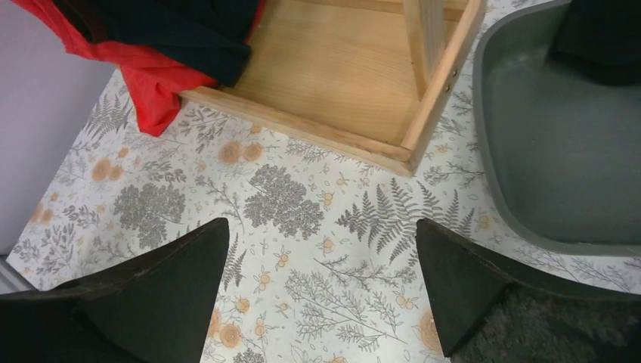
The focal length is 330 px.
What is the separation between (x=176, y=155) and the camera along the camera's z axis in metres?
0.54

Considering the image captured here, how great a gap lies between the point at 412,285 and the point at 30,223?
27.86 inches

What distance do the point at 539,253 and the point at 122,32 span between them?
52.7cm

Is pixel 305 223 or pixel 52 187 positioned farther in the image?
pixel 52 187

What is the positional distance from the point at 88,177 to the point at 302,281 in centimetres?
47.5

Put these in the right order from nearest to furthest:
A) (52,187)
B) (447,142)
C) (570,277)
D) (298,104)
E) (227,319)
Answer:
(570,277) < (447,142) < (227,319) < (298,104) < (52,187)

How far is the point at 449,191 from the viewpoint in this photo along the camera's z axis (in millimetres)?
372

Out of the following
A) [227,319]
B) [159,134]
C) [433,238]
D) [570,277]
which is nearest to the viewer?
[433,238]

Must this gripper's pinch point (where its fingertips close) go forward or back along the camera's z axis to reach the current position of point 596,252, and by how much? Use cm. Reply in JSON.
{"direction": "forward", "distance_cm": 10.8}

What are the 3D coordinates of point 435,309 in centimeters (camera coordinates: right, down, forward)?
(4.3, 4.7, 12.4)

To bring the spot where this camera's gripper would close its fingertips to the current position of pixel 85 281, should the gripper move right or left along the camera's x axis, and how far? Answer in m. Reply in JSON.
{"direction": "left", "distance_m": 0.057}

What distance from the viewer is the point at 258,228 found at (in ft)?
1.46

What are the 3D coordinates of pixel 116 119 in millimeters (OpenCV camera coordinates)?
(-394, -127, 619)

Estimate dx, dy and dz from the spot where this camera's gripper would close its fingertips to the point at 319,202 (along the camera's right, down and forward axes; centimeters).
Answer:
(-0.4, 0.4, 27.4)

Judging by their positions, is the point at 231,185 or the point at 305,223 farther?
the point at 231,185

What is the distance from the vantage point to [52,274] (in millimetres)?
557

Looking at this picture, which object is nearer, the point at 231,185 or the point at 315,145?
the point at 315,145

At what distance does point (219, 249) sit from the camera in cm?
13.6

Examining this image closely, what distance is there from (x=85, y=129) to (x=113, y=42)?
0.33m

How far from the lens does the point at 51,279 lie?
55.3 centimetres

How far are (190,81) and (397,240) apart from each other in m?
0.37

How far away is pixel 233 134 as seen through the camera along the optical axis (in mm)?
508

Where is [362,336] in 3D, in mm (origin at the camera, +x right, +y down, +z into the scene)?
(43, 165, 359)

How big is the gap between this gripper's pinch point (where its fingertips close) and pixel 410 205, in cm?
25.5

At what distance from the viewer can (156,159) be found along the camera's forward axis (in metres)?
0.55

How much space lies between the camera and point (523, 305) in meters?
0.07

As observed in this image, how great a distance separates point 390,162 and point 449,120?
0.10m
